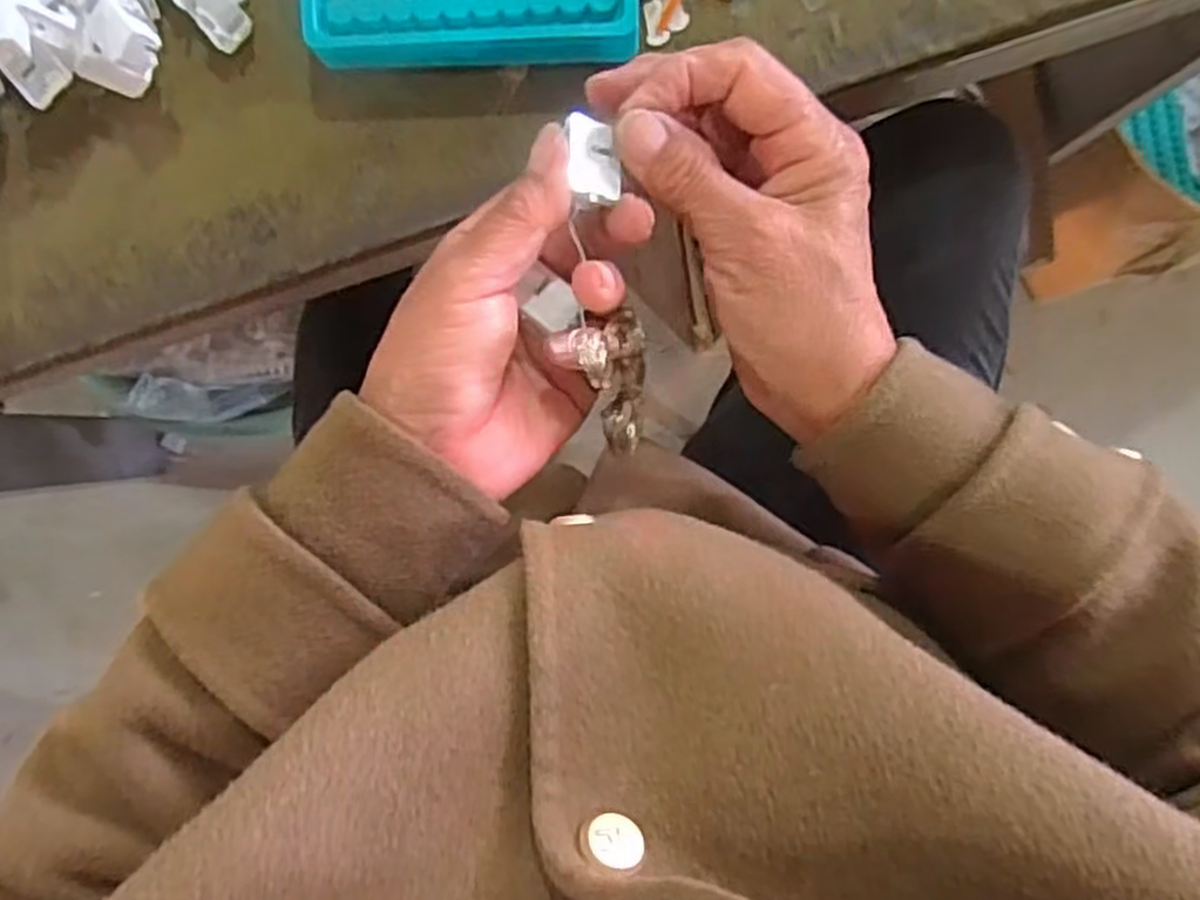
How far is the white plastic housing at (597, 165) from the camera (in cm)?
27.2
